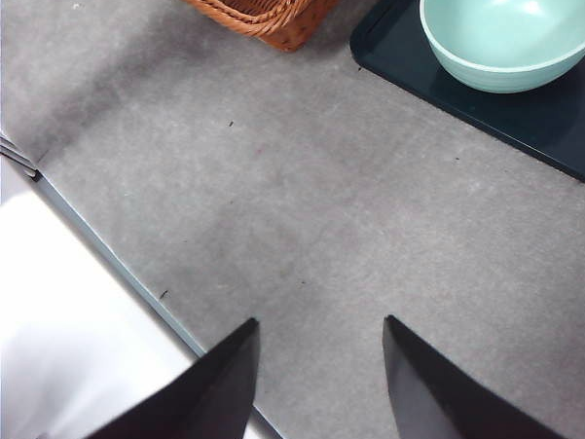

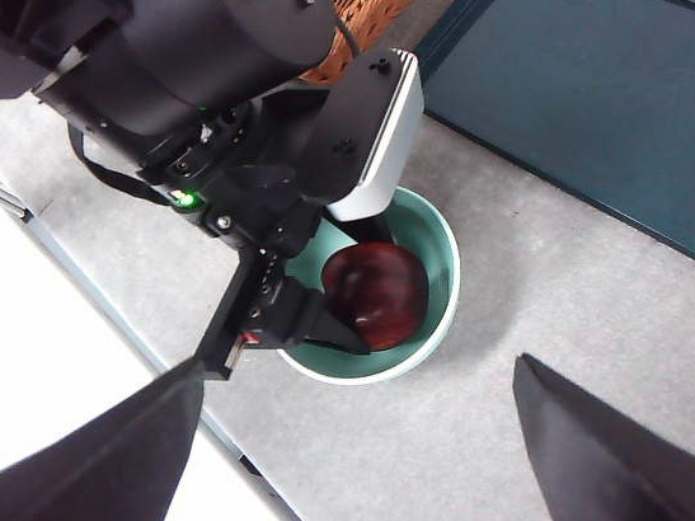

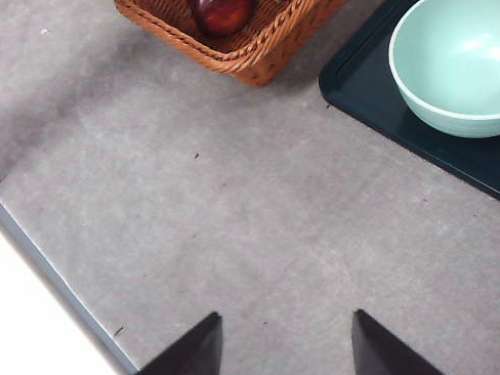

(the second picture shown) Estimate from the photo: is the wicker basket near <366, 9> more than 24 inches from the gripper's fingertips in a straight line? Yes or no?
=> no
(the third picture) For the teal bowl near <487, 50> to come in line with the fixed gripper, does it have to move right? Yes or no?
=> no
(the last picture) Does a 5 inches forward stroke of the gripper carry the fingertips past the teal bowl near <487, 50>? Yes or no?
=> no
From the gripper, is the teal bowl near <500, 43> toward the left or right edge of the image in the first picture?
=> right
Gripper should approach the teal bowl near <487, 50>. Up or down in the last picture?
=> up
